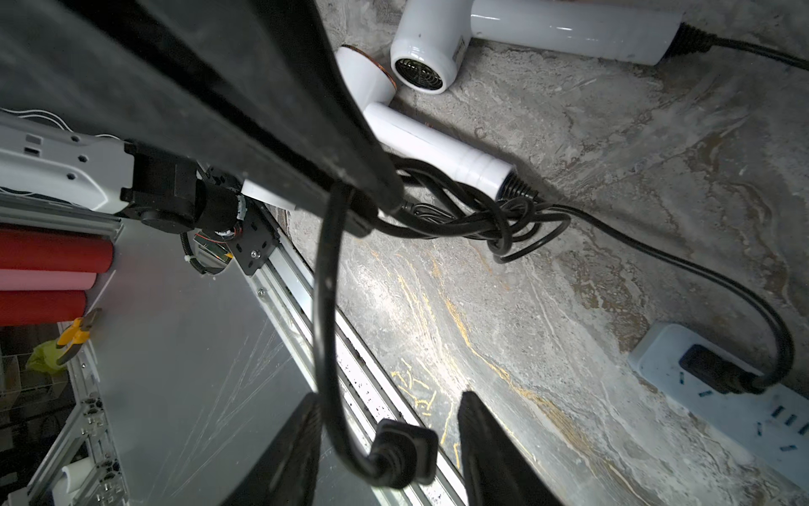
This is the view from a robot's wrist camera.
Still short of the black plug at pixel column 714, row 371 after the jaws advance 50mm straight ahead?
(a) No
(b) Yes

(b) Yes

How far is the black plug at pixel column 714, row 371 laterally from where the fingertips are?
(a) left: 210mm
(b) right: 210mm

(b) right: 210mm

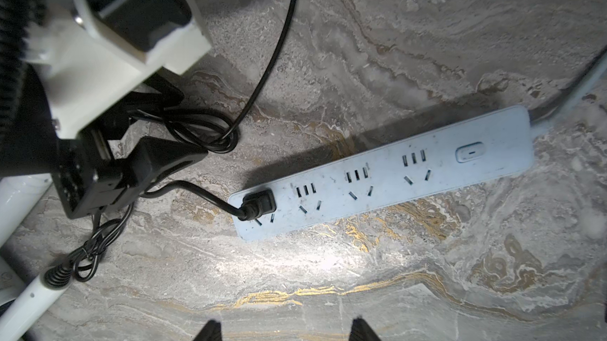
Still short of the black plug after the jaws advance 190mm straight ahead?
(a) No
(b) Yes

(a) No

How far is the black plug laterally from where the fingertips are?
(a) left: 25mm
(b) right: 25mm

(a) left: 25mm

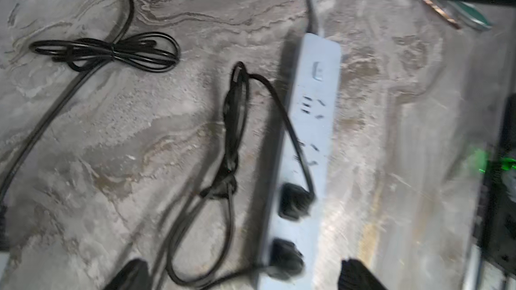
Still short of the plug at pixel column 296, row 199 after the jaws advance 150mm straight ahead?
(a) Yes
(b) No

(b) No

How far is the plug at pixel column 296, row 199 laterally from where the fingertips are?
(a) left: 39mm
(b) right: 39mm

(b) right: 39mm

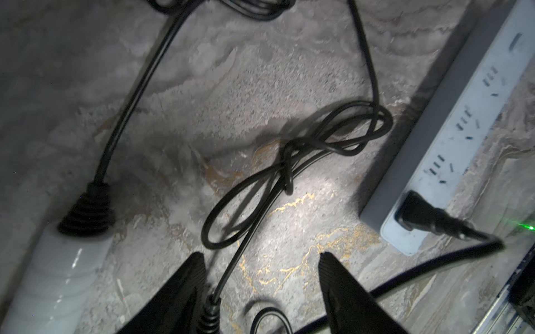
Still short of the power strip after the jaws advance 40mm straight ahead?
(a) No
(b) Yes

(b) Yes

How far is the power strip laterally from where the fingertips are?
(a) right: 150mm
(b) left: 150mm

(a) right: 150mm

